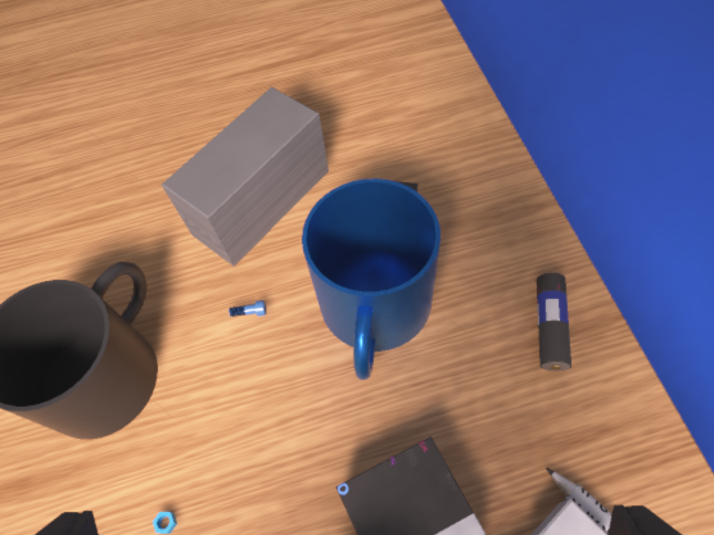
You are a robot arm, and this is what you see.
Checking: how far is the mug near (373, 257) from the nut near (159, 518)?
244 mm
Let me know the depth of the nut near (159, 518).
361 mm
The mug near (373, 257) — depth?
449 mm
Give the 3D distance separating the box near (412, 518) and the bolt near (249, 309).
196 mm
